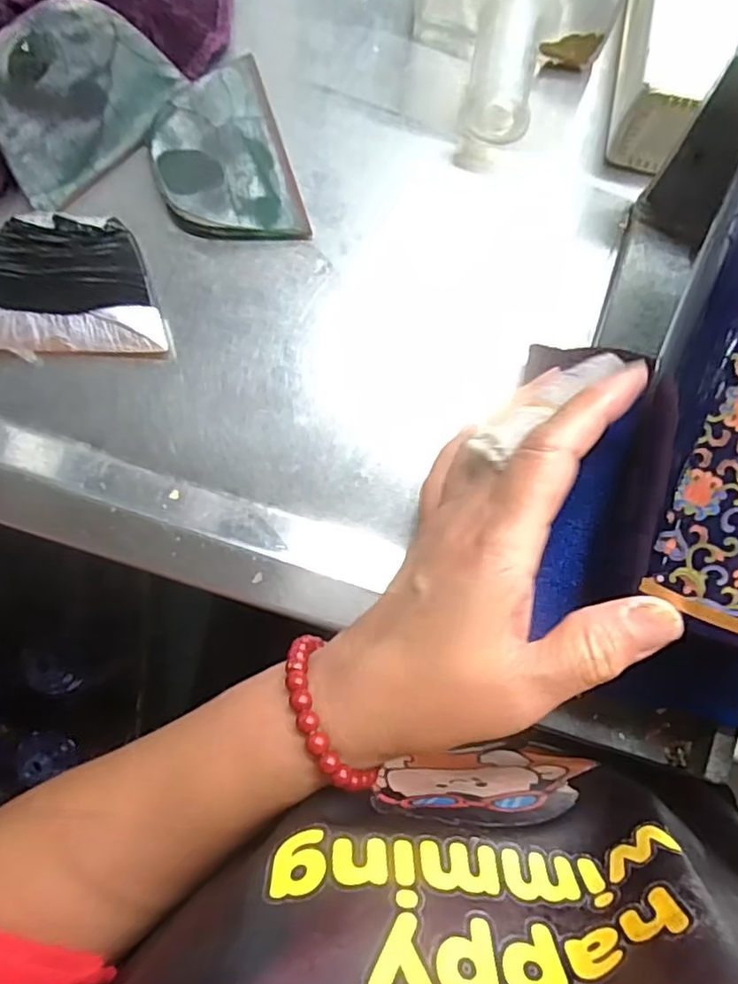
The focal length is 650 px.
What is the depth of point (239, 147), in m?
0.289
